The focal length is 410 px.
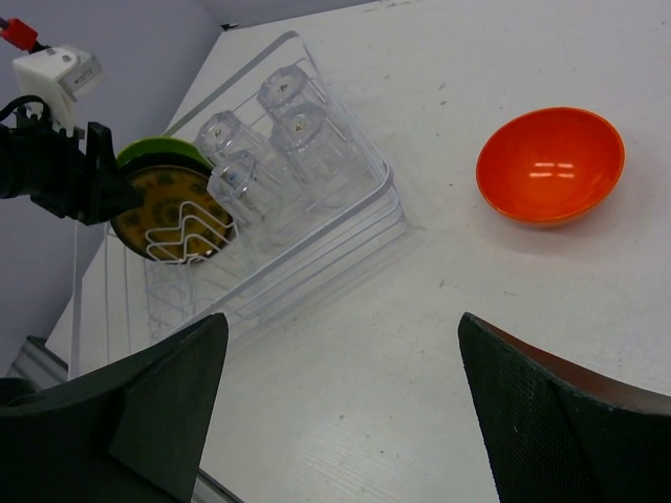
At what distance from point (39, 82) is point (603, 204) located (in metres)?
0.498

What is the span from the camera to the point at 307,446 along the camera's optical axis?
0.401 meters

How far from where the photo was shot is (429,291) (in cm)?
40.6

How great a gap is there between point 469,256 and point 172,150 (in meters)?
0.386

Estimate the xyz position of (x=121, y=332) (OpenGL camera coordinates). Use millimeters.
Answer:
(-335, -112, -615)

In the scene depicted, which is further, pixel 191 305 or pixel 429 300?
pixel 191 305

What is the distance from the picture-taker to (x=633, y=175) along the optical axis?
0.357 metres

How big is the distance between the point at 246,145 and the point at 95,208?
7.11 inches

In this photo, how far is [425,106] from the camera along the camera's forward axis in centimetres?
50.6

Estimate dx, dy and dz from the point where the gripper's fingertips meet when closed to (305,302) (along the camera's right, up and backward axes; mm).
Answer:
(-42, -33, -323)

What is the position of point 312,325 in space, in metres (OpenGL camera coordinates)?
(-0.034, -0.074, -0.455)

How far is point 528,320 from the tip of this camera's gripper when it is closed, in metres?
0.260

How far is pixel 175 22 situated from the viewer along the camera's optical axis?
32.37 inches

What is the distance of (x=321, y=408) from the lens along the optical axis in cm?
41.0

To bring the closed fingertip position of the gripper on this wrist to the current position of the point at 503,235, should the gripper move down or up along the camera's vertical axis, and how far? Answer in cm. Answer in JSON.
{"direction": "up", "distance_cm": 4.0}

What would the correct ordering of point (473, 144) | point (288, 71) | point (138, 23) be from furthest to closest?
point (138, 23)
point (288, 71)
point (473, 144)

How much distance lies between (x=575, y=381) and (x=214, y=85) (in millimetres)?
846

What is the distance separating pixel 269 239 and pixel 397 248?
18.3cm

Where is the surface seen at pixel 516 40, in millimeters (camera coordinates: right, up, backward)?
(203, 256, -480)

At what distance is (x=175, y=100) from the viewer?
853 mm

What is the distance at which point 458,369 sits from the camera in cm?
36.3

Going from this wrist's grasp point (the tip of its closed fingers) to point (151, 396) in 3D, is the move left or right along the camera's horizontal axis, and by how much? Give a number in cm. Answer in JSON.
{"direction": "left", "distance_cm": 4.0}

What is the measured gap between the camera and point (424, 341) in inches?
15.29

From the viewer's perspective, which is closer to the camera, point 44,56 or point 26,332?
point 44,56

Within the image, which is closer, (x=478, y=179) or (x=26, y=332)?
(x=478, y=179)

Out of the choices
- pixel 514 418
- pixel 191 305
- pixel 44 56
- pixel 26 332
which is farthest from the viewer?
pixel 26 332

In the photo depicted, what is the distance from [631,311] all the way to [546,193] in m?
0.120
